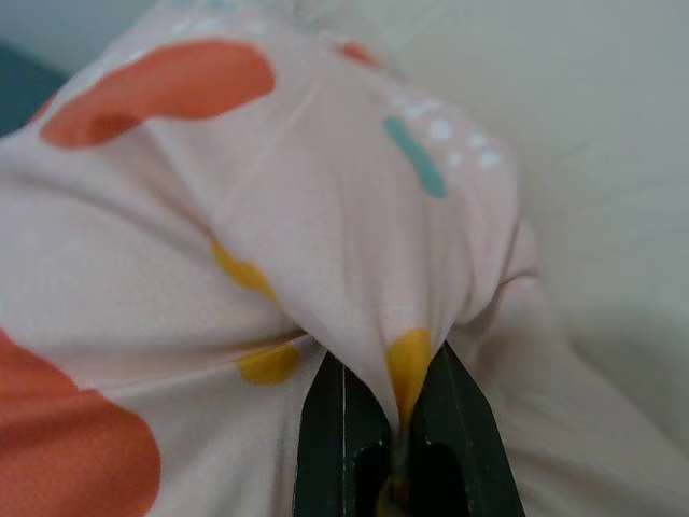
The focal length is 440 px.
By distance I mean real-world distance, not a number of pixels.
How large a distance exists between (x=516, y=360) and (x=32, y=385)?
0.105m

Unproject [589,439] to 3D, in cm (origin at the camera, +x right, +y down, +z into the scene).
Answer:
(5.6, 4.3, 9.8)

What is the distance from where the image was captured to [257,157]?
0.085m

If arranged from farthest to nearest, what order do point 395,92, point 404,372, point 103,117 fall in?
point 395,92
point 103,117
point 404,372

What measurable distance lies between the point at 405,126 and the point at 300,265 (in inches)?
2.73

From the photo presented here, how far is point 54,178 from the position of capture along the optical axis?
9.5 cm

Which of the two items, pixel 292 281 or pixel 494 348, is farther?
pixel 494 348

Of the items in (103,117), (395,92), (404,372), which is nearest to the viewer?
(404,372)

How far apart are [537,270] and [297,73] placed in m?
0.084

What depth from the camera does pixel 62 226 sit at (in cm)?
9.0

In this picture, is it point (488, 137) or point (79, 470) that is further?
point (488, 137)

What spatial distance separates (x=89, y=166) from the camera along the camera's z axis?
3.68 inches

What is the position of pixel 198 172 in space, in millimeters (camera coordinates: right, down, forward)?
(-29, -16, 87)

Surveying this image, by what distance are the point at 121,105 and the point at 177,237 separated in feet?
0.122

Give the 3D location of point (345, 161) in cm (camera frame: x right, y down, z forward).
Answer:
(0.0, -1.9, 8.7)

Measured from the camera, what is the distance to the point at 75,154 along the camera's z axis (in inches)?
3.77

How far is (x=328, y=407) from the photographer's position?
6.9 cm

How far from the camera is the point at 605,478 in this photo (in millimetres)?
90

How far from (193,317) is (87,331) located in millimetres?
19

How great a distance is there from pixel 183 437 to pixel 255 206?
0.044 metres

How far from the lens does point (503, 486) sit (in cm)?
6.3

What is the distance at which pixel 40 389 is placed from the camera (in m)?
0.078

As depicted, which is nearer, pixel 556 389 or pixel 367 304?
pixel 367 304
